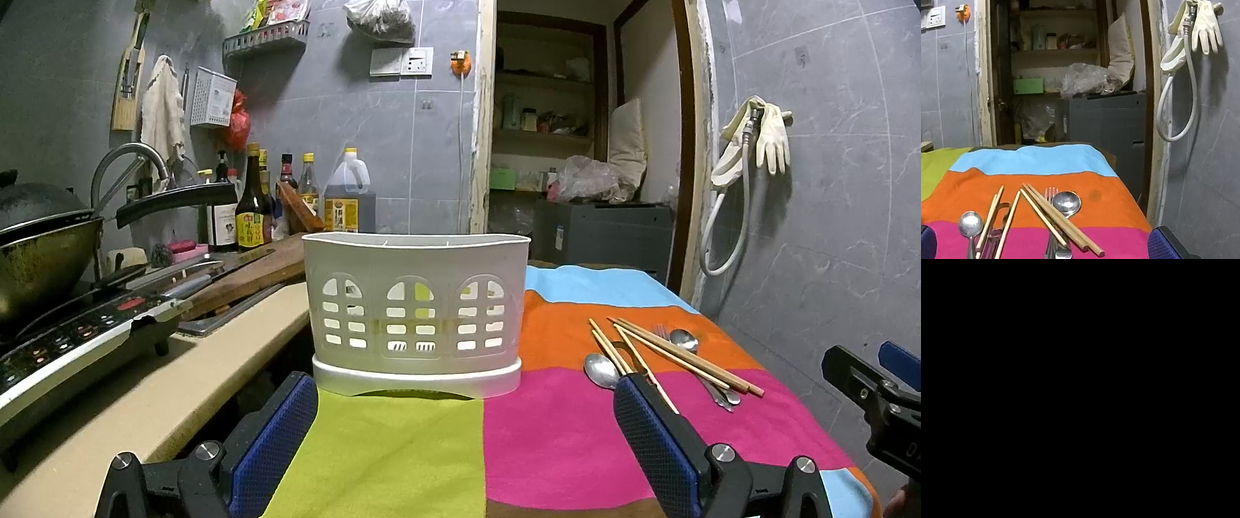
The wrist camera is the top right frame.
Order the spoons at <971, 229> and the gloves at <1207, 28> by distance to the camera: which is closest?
the spoons
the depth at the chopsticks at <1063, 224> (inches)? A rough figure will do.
roughly 12 inches
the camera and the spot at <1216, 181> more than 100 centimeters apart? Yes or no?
no
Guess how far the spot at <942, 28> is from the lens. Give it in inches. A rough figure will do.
roughly 32 inches
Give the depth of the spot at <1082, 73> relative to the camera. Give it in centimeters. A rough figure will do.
roughly 148 centimeters
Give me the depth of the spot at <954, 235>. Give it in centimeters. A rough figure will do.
roughly 27 centimeters
